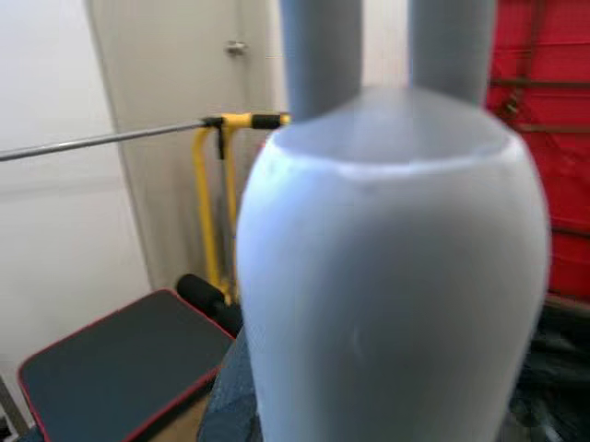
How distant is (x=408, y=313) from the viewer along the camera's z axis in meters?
0.050

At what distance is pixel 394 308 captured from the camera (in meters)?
0.050

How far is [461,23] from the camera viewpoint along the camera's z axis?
0.164 ft

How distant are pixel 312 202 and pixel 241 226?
0.017 m

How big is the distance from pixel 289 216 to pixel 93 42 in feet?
3.324

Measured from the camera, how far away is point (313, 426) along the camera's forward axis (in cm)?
5.8

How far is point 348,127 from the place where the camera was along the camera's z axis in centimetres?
5.3

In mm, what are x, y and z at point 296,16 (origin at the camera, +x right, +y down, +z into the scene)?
(0, -27, 50)

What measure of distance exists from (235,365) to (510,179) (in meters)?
0.056

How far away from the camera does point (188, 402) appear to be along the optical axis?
1.901 ft

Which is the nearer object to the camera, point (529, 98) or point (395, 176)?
point (395, 176)

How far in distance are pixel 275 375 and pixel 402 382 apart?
0.067 ft

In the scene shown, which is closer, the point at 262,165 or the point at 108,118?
the point at 262,165

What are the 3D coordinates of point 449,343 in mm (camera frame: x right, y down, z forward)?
(21, 18, 52)

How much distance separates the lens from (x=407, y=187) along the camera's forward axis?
48 mm

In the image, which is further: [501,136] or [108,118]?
[108,118]

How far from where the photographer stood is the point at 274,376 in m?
0.061

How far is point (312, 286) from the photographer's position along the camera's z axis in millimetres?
51

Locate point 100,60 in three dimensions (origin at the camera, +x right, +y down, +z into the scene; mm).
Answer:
(-464, -363, 876)

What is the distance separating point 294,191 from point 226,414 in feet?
0.145
